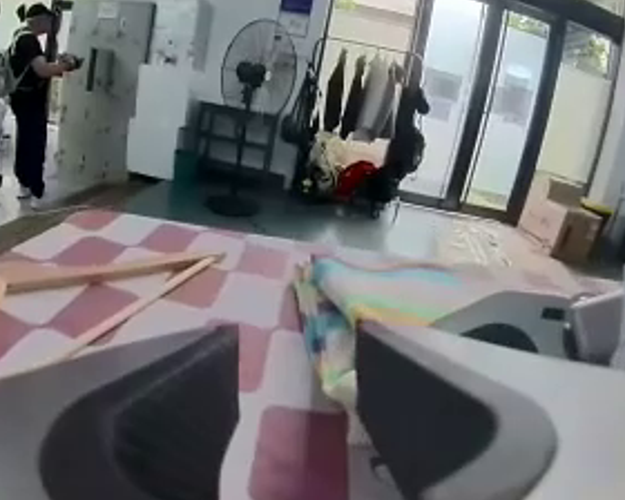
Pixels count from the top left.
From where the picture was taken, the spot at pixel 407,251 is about 245.8 centimetres away.
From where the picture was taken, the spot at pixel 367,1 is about 268.7 centimetres away.
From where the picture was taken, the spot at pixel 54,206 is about 215.5 centimetres away.
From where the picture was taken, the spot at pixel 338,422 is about 25.6 centimetres away.
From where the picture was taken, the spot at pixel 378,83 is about 259.6 centimetres away.
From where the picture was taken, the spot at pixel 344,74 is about 275.8 centimetres away.
